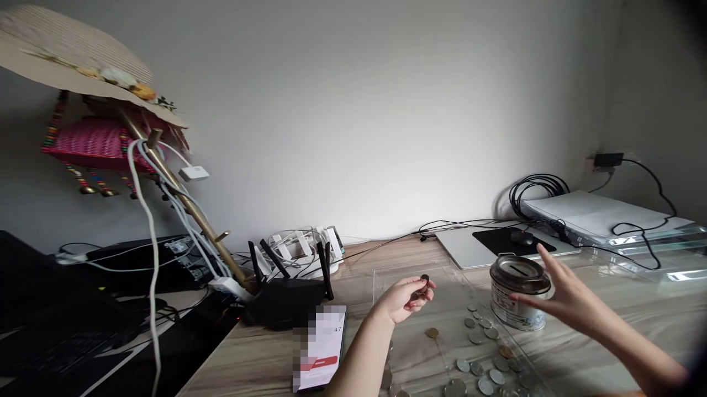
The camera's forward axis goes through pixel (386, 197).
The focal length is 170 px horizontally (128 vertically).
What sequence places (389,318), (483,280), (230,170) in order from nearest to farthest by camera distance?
(389,318), (483,280), (230,170)

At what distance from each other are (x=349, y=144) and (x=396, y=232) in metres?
0.532

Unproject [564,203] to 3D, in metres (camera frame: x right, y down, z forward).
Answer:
(0.725, 0.035, 0.714)

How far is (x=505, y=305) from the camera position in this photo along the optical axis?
0.336 meters

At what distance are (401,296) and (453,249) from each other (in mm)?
364

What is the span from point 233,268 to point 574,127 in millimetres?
1474

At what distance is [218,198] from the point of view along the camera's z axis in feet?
2.779

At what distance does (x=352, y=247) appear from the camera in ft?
2.532

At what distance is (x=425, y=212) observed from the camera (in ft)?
2.565

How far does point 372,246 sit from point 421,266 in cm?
26.0

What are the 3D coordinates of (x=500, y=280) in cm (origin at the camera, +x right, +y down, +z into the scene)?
(21.0, 20.6, 32.5)

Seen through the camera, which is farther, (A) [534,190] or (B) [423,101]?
(A) [534,190]

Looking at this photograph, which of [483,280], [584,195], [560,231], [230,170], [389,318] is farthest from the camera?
[230,170]

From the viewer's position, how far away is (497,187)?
768 mm

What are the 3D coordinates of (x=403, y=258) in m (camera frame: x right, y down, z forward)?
(0.056, 0.285, 0.613)

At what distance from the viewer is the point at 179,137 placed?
56.6cm

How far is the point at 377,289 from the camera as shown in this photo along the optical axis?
18.91 inches

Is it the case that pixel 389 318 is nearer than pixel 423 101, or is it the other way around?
pixel 389 318

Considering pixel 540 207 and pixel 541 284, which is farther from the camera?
pixel 540 207

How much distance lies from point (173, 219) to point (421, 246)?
1018 millimetres

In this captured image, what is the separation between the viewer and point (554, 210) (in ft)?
2.235

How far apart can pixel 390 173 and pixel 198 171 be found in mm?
627

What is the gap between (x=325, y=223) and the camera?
2.724ft
